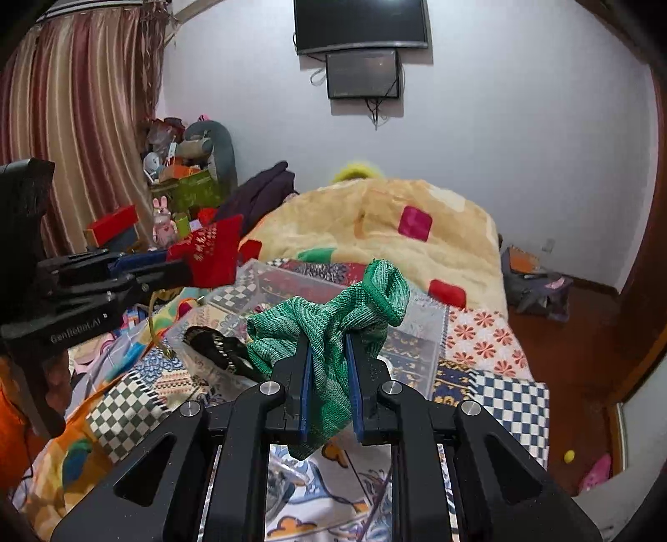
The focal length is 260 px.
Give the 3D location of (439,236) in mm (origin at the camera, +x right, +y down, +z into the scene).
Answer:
(297, -105, 625)

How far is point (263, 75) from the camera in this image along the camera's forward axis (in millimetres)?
1230

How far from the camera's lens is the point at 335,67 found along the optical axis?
3.397 ft

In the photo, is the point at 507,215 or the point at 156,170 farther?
the point at 156,170

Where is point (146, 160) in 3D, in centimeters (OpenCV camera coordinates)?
(-138.2, -89.8, 148.5)

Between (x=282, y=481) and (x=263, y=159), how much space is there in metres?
1.761

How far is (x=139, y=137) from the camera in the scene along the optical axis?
4.625ft

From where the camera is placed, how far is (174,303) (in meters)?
0.621

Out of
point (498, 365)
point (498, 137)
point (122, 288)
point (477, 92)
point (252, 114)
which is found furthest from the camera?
point (252, 114)

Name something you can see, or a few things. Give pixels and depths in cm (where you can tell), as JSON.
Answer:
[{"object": "patterned quilt", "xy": [492, 346], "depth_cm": 36.0}, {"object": "heaped yellow blanket", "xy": [396, 225], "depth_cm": 64.8}, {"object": "clear plastic bin", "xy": [259, 292]}, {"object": "green knitted cloth", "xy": [334, 317], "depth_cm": 10.9}]

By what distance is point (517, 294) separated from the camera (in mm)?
1053

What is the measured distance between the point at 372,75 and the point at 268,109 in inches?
27.86

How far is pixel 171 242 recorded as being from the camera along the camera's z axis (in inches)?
40.47

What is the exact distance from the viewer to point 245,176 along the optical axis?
5.624 ft

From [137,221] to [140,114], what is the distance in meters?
1.211

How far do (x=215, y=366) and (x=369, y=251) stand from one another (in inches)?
17.31

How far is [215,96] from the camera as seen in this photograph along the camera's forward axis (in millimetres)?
1395

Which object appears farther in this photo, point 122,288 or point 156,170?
point 156,170
